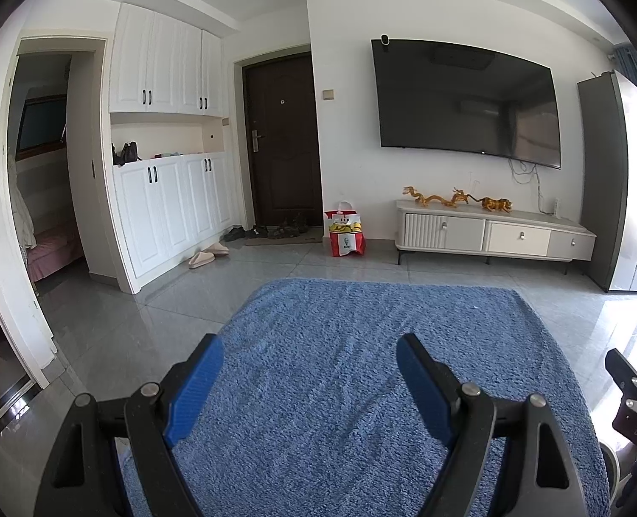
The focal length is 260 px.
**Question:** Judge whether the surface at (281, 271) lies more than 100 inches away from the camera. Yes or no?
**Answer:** no

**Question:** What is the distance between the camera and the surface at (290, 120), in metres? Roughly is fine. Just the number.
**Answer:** 2.48

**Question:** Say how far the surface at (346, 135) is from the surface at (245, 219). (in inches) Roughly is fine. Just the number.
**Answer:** 61

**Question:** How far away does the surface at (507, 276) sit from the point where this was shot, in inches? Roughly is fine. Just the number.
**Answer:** 58

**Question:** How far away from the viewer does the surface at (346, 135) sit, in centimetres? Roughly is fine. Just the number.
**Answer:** 184

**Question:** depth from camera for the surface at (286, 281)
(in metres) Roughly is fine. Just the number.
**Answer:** 0.59

